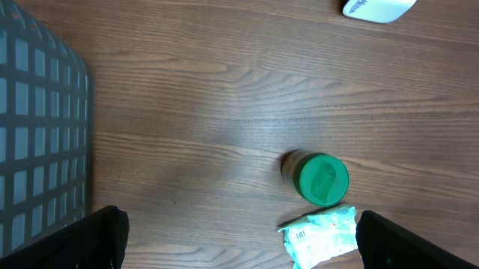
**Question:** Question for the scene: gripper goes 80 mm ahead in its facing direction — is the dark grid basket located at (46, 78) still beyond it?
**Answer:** yes

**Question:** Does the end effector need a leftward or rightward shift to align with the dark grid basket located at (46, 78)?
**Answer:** left

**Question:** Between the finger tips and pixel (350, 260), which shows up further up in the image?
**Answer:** the finger tips

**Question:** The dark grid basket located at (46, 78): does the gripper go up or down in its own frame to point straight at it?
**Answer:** up

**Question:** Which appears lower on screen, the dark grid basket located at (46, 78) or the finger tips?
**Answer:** the finger tips

